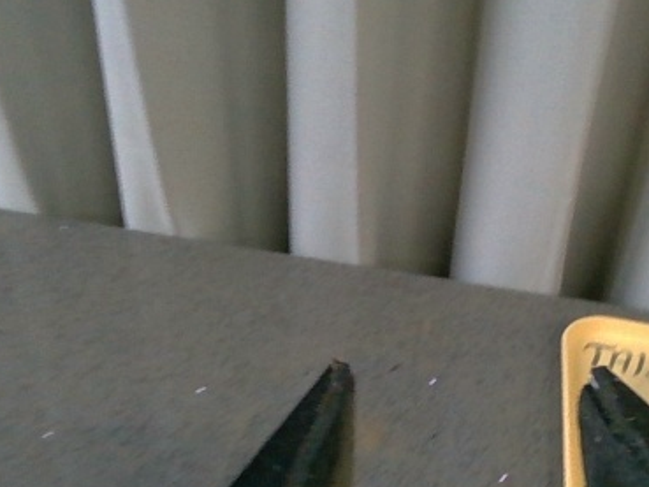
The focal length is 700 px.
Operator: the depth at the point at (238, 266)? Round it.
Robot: The point at (238, 266) has a depth from the camera of 55cm.
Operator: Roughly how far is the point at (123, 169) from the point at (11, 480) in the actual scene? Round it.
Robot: Measured in 3D, the distance from the point at (123, 169) to the point at (11, 480) is 25cm.
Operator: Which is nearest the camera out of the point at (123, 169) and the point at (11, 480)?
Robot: Of the point at (123, 169) and the point at (11, 480), the one in front from the camera's view is the point at (11, 480).
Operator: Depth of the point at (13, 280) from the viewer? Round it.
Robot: The point at (13, 280) lies at roughly 53cm from the camera.
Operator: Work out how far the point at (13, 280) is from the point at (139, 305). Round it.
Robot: Between the point at (13, 280) and the point at (139, 305), the distance is 10cm.
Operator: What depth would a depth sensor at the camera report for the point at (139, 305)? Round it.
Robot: In this image, the depth of the point at (139, 305) is roughly 51cm.
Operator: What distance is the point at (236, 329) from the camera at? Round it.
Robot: Seen from the camera, the point at (236, 329) lies at a depth of 49cm.
